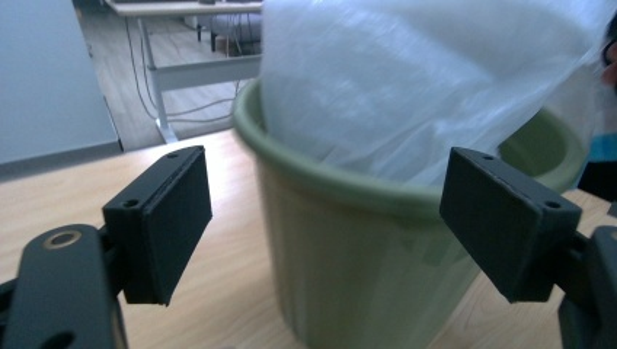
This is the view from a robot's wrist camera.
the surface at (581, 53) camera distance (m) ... 0.15
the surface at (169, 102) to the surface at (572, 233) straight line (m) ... 2.55
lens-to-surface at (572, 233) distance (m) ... 0.07
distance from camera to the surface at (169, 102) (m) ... 2.31
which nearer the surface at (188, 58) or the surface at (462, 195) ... surface at (462, 195)
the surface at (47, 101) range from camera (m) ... 1.42
